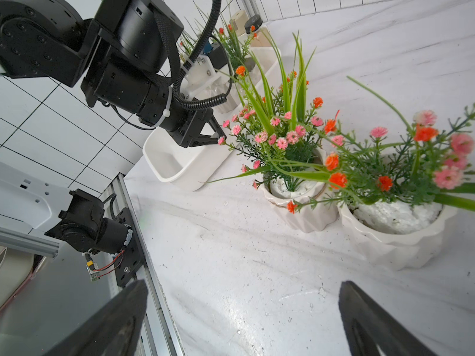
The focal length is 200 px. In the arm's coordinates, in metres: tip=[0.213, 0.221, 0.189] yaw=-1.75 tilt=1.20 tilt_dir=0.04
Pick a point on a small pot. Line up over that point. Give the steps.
Small pot: at (393, 251)
Where the gripper would land: (318, 325)
Gap right in the picture ≈ 0.083 m
Gap up in the picture ≈ 0.040 m
Picture right, in the arm's axes = (cos(yaw), sin(yaw)) = (cos(-1.75), sin(-1.75)) = (-0.178, -0.984)
Picture up, in the arm's axes = (-sin(yaw), cos(yaw)) = (0.984, -0.178)
Move = gap right × picture right + gap up × picture up = 0.083 × (-0.178, -0.984) + 0.040 × (0.984, -0.178) = (0.025, -0.089) m
Goal = tip + move = (0.213, 0.221) + (0.025, -0.089) = (0.238, 0.132) m
Length of the move = √(0.025² + (-0.089)²) = 0.092 m
Lined up before the move (within 0.02 m)? 0.092 ≥ 0.02, so no
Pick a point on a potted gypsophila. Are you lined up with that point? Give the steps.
Potted gypsophila: at (391, 182)
Where the gripper would land: (318, 325)
Gap right in the picture ≈ 0.088 m
Gap up in the picture ≈ 0.063 m
Picture right, in the arm's axes = (cos(yaw), sin(yaw)) = (cos(-1.75), sin(-1.75)) = (-0.178, -0.984)
Picture up, in the arm's axes = (-sin(yaw), cos(yaw)) = (0.984, -0.178)
Move = gap right × picture right + gap up × picture up = 0.088 × (-0.178, -0.984) + 0.063 × (0.984, -0.178) = (0.046, -0.098) m
Goal = tip + move = (0.213, 0.221) + (0.046, -0.098) = (0.259, 0.123) m
Length of the move = √(0.046² + (-0.098)²) = 0.108 m
Lined up (within 0.02 m)? 0.108 ≥ 0.02, so no
